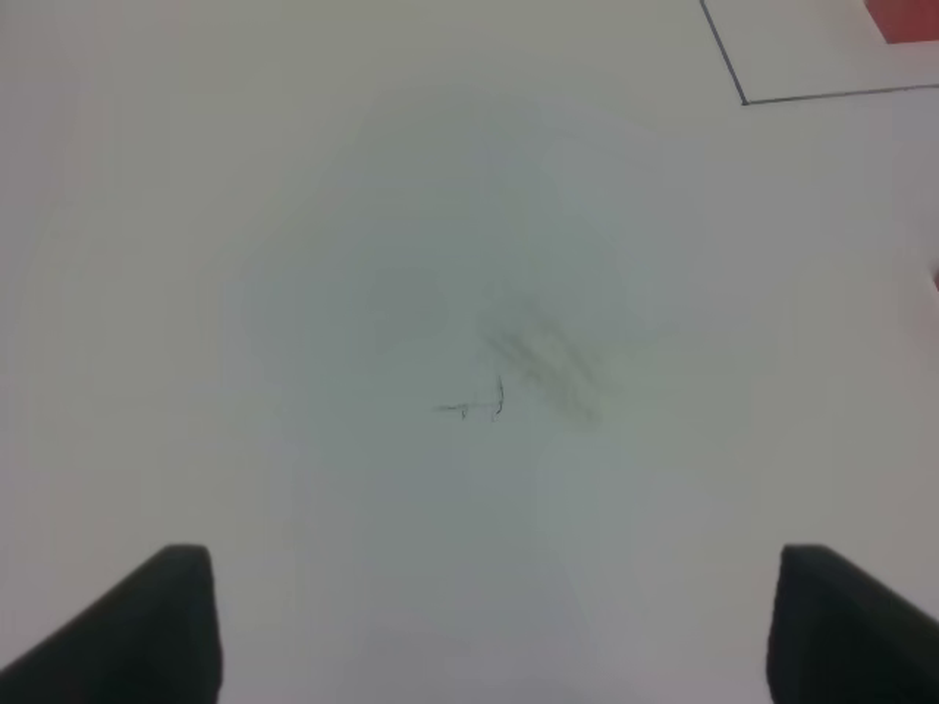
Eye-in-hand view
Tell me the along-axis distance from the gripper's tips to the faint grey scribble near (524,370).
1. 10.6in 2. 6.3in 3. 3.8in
1
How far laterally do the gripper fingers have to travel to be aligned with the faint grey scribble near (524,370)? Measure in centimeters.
2.0cm to the right
